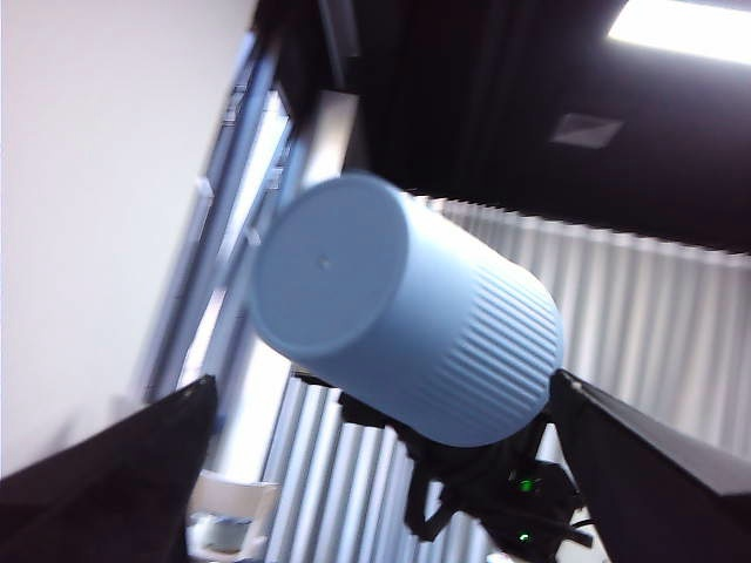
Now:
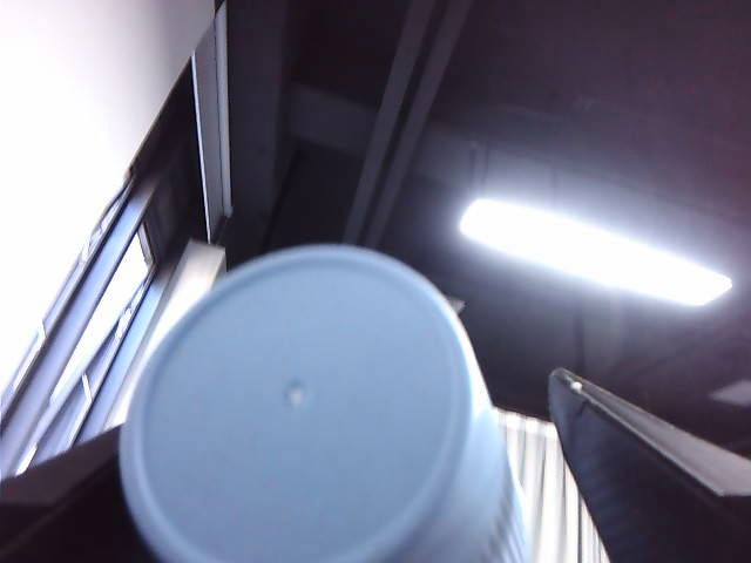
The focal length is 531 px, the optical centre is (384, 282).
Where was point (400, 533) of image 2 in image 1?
moved
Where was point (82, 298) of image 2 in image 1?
[237, 158]
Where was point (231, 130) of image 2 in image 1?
out of view
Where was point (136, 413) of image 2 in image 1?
moved
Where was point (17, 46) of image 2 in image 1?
out of view
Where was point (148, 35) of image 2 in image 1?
out of view
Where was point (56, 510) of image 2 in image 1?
on the gripper
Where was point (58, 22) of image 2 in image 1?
out of view
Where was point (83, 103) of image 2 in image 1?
out of view
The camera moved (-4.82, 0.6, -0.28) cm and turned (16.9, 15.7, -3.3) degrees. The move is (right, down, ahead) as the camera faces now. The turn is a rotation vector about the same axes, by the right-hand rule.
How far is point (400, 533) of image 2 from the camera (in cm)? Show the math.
Match in image 1: it moved, so can't triangulate
Depth ≈ 6.6 cm
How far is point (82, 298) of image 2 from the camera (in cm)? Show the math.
Match in image 1: (237, 158)
Lens distortion: small
Corrected for the turn = (237, 158) rotated by (-16.9, -15.7, 3.3) degrees = (73, 299)
Shift in x = 73 - 82 = -9 px, too small to triangulate
Depth ≈ 226.9 cm
